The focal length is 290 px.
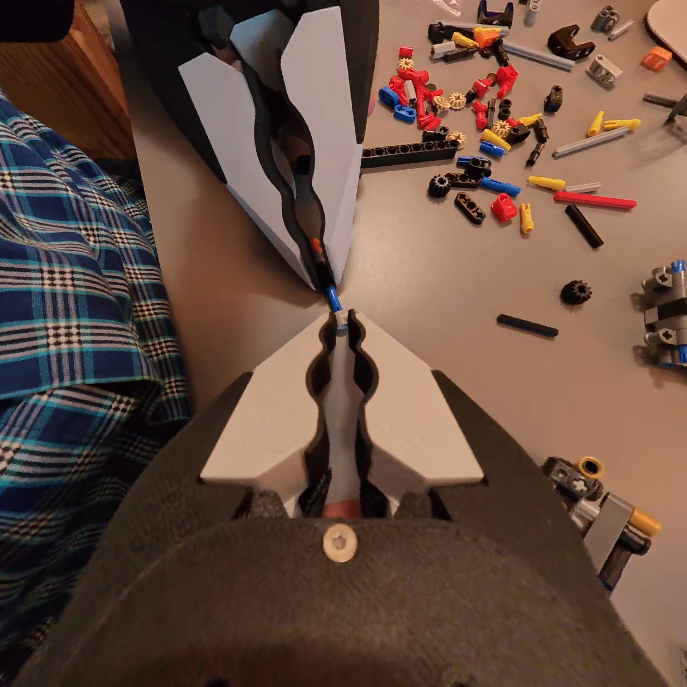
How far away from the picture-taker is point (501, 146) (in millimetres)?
189

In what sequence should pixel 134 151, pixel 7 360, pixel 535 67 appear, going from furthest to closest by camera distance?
pixel 134 151
pixel 535 67
pixel 7 360

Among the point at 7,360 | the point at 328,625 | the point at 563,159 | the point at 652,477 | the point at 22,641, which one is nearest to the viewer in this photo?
the point at 328,625

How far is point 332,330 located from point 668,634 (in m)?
0.191

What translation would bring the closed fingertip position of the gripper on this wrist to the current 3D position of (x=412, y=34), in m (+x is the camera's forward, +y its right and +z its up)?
(0.069, 0.052, 0.222)

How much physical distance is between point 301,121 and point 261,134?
0.021 m

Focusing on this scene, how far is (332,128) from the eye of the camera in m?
0.117

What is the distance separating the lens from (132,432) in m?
0.113

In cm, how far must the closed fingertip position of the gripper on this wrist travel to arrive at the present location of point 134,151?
71.4

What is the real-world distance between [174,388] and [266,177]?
105mm

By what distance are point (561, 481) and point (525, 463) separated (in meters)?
0.062

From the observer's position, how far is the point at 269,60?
0.124 metres

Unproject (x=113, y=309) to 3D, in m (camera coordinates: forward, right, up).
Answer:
(0.101, -0.080, 0.012)

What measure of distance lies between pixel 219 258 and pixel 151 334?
2.29 inches

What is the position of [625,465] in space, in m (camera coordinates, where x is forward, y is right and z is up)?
(0.140, 0.137, -0.059)

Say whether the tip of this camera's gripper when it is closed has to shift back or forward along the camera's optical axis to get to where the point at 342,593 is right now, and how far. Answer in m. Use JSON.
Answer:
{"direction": "back", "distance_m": 0.109}

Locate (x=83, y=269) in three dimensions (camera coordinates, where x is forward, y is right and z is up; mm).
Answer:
(98, -88, 25)

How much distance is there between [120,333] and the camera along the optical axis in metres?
0.098

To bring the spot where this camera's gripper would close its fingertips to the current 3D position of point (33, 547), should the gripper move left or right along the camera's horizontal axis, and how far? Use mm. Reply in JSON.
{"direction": "left", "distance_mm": 92}

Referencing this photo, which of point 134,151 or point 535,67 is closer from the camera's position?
point 535,67

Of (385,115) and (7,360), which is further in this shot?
(385,115)

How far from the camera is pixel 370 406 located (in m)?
0.082

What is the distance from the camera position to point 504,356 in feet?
0.507

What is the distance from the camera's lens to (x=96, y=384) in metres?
0.089

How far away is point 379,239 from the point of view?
0.174 m
